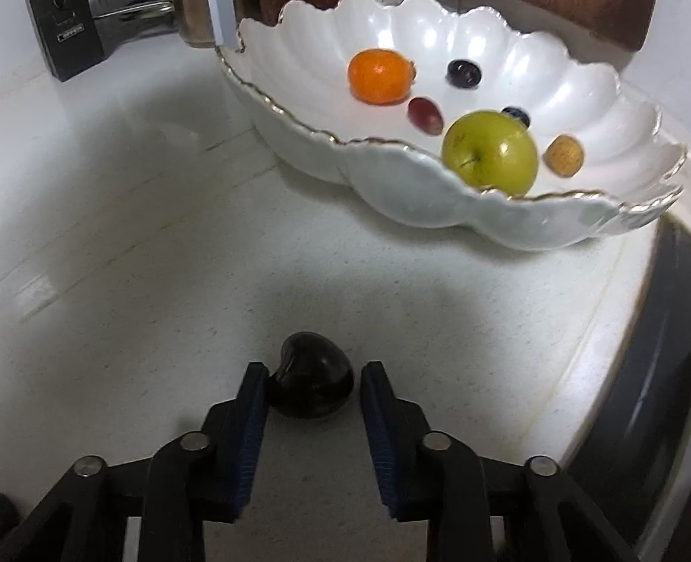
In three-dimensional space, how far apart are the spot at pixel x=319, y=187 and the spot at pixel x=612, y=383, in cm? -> approx. 18.0 cm
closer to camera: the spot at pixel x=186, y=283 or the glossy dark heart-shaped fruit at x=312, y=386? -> the glossy dark heart-shaped fruit at x=312, y=386
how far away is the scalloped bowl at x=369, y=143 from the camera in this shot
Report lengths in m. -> approx. 0.100 m
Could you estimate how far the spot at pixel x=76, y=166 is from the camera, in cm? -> approx. 21.7 cm
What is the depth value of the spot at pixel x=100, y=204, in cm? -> approx. 18.9 cm
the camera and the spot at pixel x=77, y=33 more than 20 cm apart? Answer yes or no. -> yes
